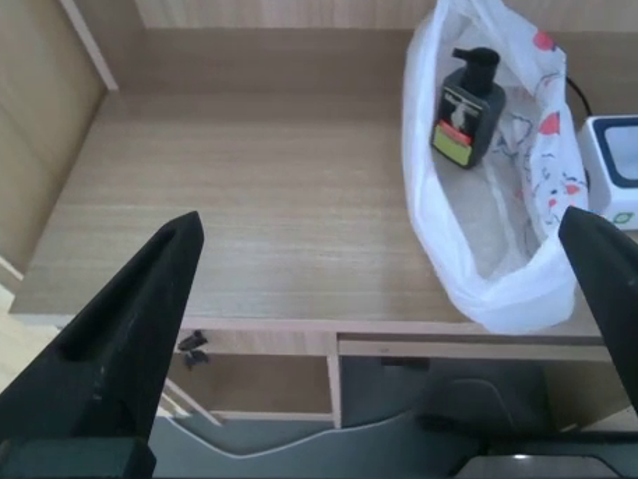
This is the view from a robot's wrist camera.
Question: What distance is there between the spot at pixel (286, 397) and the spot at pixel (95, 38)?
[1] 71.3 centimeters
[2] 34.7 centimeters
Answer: 1

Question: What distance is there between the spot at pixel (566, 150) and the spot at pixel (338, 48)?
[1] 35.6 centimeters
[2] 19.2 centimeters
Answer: 1

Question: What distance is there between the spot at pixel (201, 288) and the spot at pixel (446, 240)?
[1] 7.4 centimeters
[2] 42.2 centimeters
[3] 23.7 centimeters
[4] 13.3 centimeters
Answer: 3

